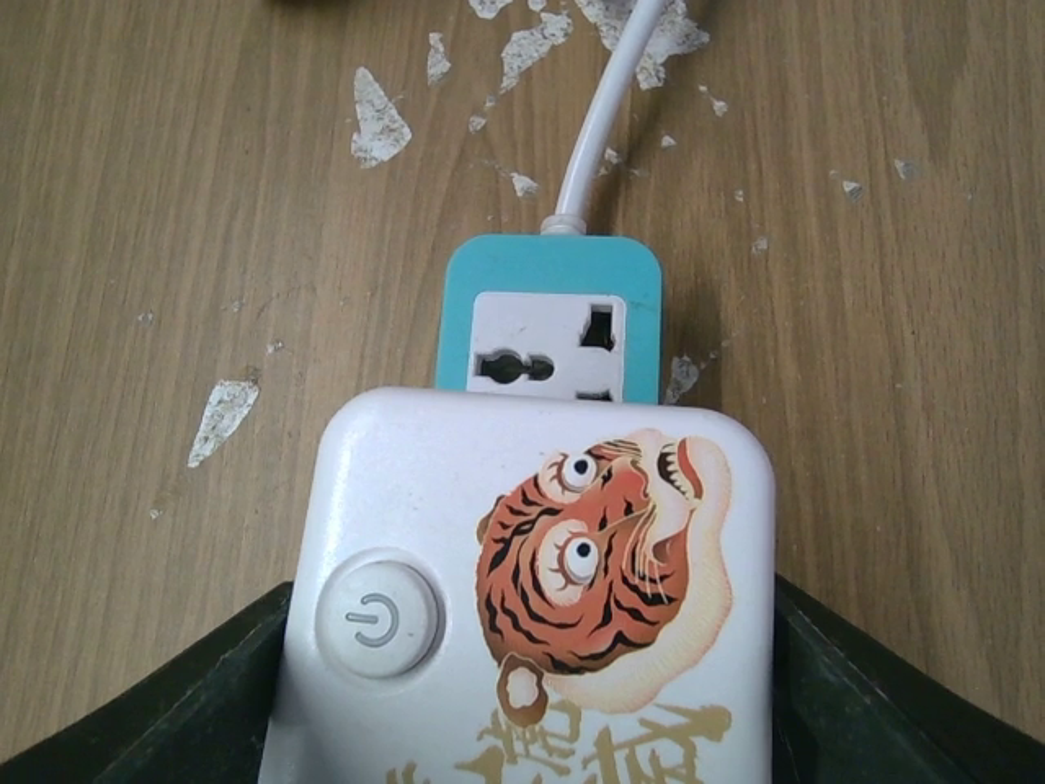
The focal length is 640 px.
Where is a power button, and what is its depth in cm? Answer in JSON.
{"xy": [379, 619], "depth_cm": 7.1}
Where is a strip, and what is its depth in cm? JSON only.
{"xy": [552, 285], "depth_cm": 14.1}
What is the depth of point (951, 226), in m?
0.165
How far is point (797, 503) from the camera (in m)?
0.156
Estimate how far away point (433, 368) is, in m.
0.173
